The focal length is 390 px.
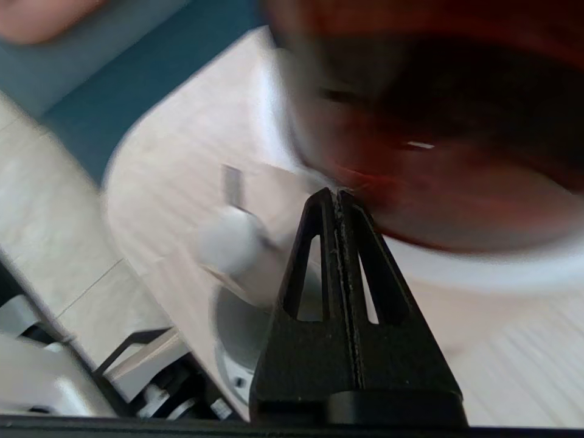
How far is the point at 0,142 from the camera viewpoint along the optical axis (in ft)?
5.69

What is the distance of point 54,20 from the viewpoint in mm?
883

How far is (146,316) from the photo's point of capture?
1.25m

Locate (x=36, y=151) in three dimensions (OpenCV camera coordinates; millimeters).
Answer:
(-1084, -288, 1667)

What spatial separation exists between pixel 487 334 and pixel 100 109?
3.306ft

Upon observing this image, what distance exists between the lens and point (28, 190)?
62.39 inches

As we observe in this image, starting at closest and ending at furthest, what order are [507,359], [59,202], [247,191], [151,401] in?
1. [507,359]
2. [247,191]
3. [151,401]
4. [59,202]

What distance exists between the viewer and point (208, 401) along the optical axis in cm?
91.8

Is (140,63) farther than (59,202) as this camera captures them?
No

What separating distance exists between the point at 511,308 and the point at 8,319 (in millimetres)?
571

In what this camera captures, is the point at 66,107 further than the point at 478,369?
Yes

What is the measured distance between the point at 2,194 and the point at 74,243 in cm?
46.8

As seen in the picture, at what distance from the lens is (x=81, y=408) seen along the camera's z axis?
15.85 inches

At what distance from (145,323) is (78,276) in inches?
13.24

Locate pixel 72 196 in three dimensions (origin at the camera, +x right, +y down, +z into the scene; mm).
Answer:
(-853, -86, 1524)

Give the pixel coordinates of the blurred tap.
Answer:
(229,247)

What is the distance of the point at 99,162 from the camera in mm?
918

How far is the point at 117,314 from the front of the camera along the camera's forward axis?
4.200ft
